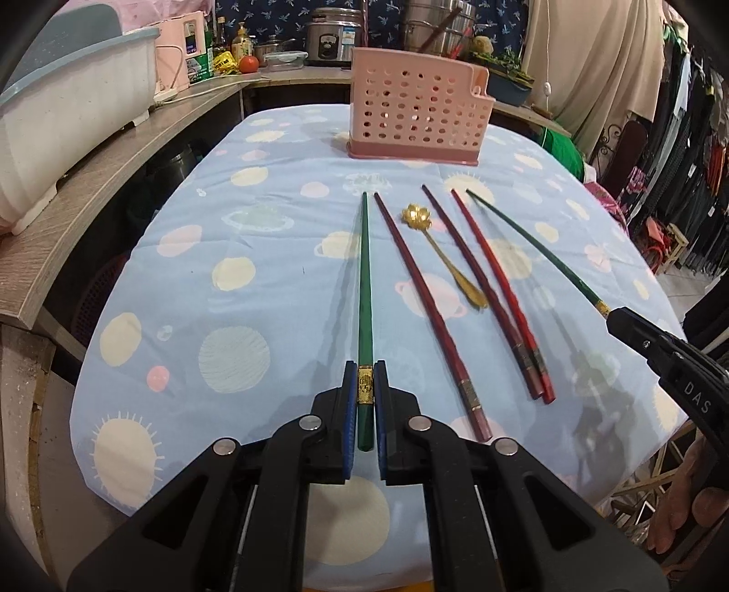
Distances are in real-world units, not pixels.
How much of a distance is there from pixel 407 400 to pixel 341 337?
0.087 meters

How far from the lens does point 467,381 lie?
0.155 metres

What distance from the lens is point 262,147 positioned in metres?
0.338

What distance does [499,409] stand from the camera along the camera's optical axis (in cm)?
14.7

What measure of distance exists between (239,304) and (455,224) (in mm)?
202

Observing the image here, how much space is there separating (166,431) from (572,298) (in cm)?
33.2

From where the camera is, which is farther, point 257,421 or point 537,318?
point 537,318

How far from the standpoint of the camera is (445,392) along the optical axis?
6.06 inches

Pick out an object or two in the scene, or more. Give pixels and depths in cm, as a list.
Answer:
- pink utensil basket [414,109]: 27.6 cm
- gold spoon [444,259]: 22.1 cm

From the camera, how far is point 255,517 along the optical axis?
3.8 centimetres

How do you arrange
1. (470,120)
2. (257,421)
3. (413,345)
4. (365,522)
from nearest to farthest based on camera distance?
1. (365,522)
2. (257,421)
3. (413,345)
4. (470,120)

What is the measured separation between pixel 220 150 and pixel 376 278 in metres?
0.331

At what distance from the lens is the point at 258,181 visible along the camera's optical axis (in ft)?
0.910

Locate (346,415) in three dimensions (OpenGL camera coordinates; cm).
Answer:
(-0.6, -3.7, -8.0)

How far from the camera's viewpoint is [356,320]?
18.0 cm

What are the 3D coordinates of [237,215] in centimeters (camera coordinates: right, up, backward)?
(-12.1, 7.6, -23.8)

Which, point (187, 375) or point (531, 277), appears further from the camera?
point (531, 277)

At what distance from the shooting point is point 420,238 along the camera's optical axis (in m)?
0.234
